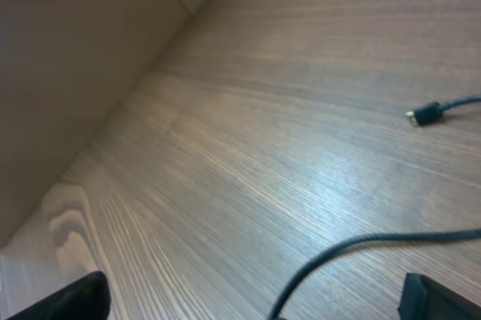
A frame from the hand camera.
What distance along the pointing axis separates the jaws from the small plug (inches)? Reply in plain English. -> Approx. 8.6 inches.
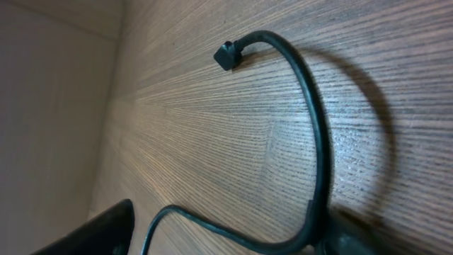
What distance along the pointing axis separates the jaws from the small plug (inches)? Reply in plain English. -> Approx. 3.7 inches.
